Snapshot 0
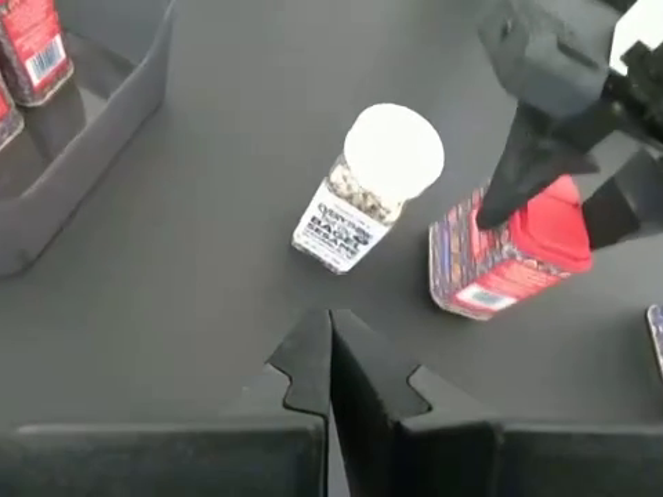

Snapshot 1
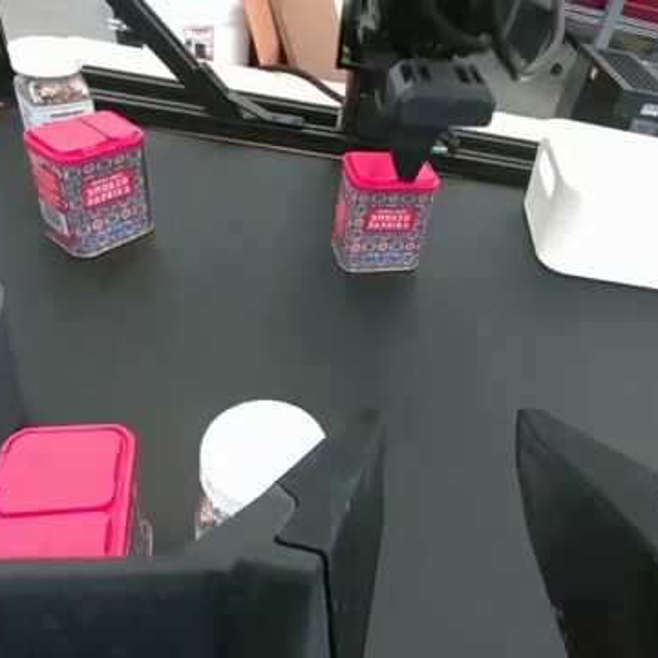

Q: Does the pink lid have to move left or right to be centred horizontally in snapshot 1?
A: Right
